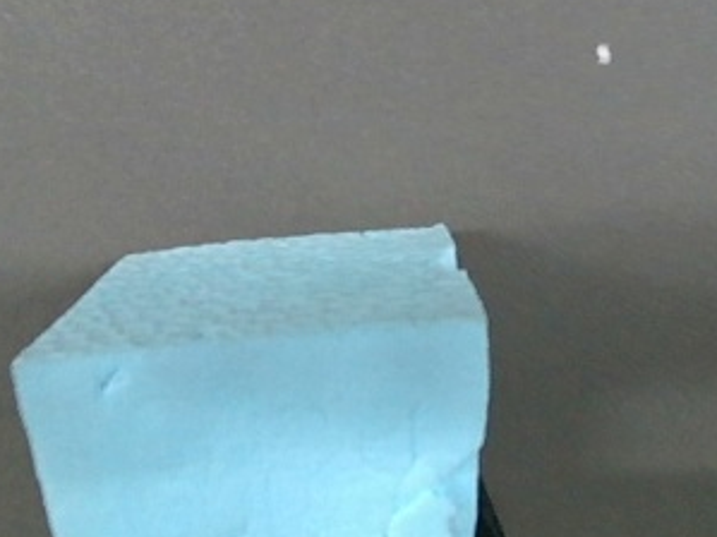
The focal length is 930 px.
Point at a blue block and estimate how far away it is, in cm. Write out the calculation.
Position in the image: (252, 415)
Edge pixels: (52, 524), (475, 496)
Apparent span = √((475 − 52)² + (524 − 496)²) = 424 px
Physical span ≈ 5.3 cm
Distance = focal length × physical span ÷ apparent span = 930 × 5.3 ÷ 424 = 11.6 cm
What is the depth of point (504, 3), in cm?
17.1
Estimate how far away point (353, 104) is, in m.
0.174
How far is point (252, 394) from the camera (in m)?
0.113
